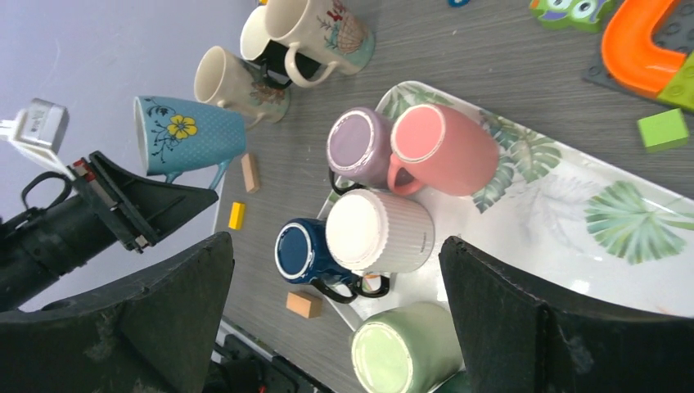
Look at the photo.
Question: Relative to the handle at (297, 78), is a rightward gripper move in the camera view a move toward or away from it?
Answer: away from

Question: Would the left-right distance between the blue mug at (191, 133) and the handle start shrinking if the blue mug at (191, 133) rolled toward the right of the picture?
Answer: yes

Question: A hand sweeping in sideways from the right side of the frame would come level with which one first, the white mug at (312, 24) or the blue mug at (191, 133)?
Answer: the white mug

